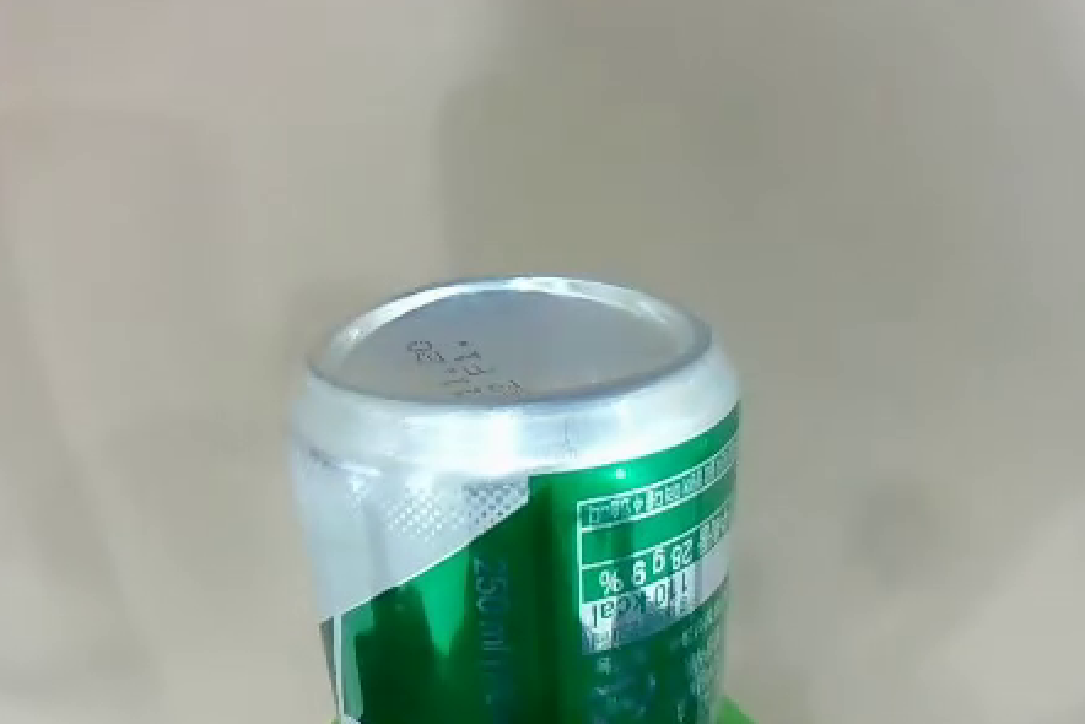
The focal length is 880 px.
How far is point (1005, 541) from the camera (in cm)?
23.7
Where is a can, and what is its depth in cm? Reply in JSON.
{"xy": [516, 442], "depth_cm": 7.6}
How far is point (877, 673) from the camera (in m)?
0.266
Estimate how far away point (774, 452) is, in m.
0.220
